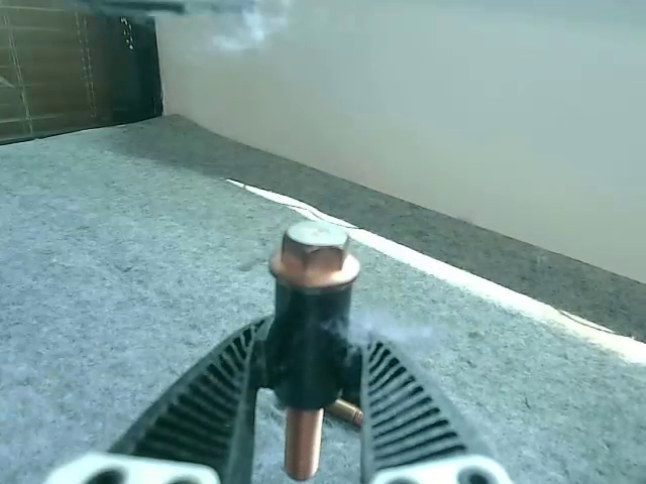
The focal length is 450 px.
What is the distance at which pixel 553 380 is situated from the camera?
0.988ft

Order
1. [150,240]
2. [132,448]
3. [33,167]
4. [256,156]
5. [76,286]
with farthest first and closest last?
[256,156] → [33,167] → [150,240] → [76,286] → [132,448]

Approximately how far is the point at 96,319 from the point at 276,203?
9.07 inches

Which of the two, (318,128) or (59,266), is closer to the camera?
(59,266)

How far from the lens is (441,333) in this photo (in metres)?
0.332

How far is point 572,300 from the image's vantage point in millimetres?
383

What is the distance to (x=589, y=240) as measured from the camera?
1.417 feet

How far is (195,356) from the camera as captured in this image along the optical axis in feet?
0.960

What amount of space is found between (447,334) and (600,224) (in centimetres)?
20.3

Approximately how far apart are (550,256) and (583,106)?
141 millimetres

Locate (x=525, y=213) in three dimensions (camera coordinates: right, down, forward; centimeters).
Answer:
(19.2, -3.0, 46.0)

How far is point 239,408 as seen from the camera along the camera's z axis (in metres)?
0.091

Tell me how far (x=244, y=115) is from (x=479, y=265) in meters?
0.409

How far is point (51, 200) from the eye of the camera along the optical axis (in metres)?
0.464

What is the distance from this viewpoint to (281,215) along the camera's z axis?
47.6 cm

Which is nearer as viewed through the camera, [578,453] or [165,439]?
[165,439]

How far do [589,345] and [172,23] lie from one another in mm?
679

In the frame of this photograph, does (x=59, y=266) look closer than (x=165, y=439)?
No

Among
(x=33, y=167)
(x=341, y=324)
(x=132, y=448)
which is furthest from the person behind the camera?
(x=33, y=167)

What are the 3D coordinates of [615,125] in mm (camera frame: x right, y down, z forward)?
(237, -99, 385)

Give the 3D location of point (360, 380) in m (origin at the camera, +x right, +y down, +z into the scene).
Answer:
(0.006, 0.034, 0.112)

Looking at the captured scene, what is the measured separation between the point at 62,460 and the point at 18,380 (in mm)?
69

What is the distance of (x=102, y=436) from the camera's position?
0.239 m
